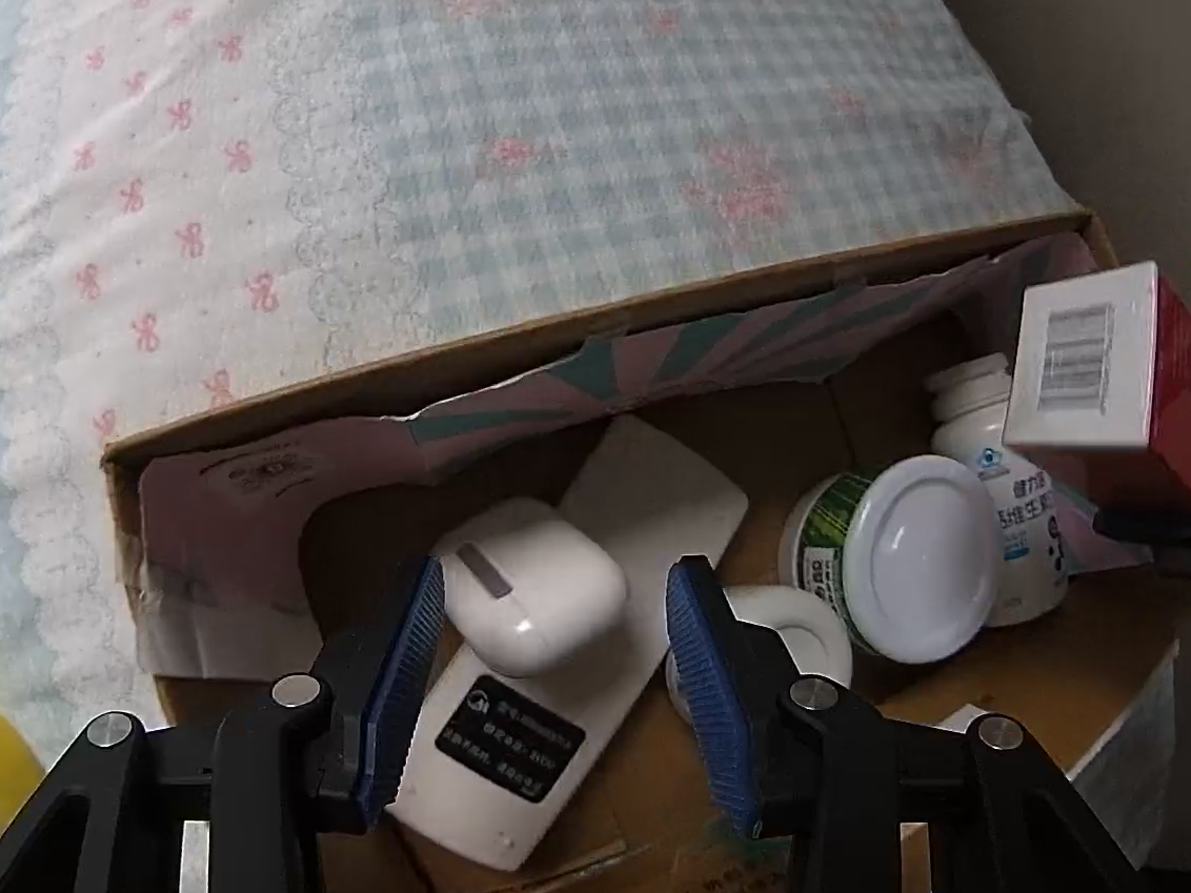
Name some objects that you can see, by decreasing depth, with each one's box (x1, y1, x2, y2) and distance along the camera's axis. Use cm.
- white pill bottle: [925, 353, 1067, 627]; 21.5 cm
- green jar with white lid: [779, 454, 1001, 665]; 18.0 cm
- white tape roll: [663, 585, 852, 723]; 17.8 cm
- white power bank: [389, 417, 747, 871]; 17.6 cm

